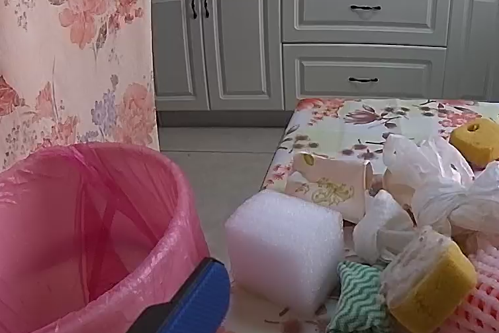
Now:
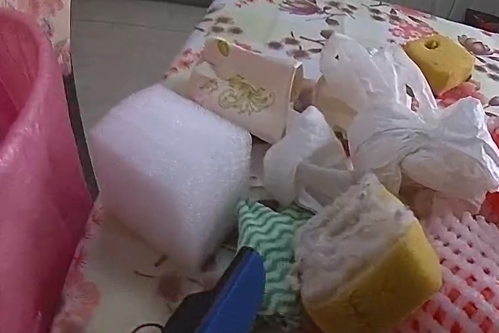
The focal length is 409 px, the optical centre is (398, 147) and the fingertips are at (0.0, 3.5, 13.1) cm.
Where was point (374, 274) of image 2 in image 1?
[429, 279]
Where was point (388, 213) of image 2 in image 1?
[435, 243]
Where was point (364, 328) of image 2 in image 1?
[428, 317]
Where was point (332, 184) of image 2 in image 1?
[403, 241]
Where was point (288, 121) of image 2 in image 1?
[366, 204]
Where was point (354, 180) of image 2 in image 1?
[417, 233]
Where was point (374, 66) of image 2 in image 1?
[421, 154]
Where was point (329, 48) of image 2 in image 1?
[388, 147]
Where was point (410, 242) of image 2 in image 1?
[450, 256]
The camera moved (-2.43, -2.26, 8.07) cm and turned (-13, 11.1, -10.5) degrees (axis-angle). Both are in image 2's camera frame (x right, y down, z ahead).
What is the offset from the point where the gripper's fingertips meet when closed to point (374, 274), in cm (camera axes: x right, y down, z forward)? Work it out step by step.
Same point in image 1: (429, 279)
Lens distortion: small
Corrected for the turn = (429, 279) rotated by (13, -11.1, 10.5) degrees = (335, 179)
Shift in y = 179 - 274 = -95 px
Pixels from centre = 179 - 147 = 32 px
Depth = (focal length * move down - pixels from centre * move ahead) / shift = (409 * (-2.26) - 32 * 8.07) / (-95) = (-924.34 - 258.24) / (-95) = -1182.58 / (-95) = 12.4 cm
Right of the camera ~ -0.8 cm
Down from the camera ~ 4.0 cm
Offset = (right, down, depth) - fingertips = (-0.8, 4.0, 12.4) - (0.0, 3.5, 13.1) = (-0.8, 0.5, -0.7) cm
Between the fingers? yes
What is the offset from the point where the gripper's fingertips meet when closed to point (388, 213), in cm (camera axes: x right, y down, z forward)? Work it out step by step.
Same point in image 1: (435, 243)
Lens distortion: small
Corrected for the turn = (435, 243) rotated by (13, -11.1, 10.5) degrees = (346, 147)
Shift in y = 147 - 213 = -66 px
Pixels from centre = 147 - 147 = 0 px
Depth = (focal length * move down - pixels from centre * move ahead) / shift = (409 * (-2.26) - 0 * 8.07) / (-66) = (-924.34 - 0) / (-66) = -924.34 / (-66) = 14.0 cm
Right of the camera = (x - centre x) * depth / focal length = (388 - 398) * 14.0 / 409 = -0.3 cm
Down from the camera = (y - centre y) * depth / focal length = (213 - 147) * 14.0 / 409 = 2.3 cm
Offset = (right, down, depth) - fingertips = (-0.3, 2.3, 14.0) - (0.0, 3.5, 13.1) = (-0.3, -1.2, 0.9) cm
Between the fingers? maybe
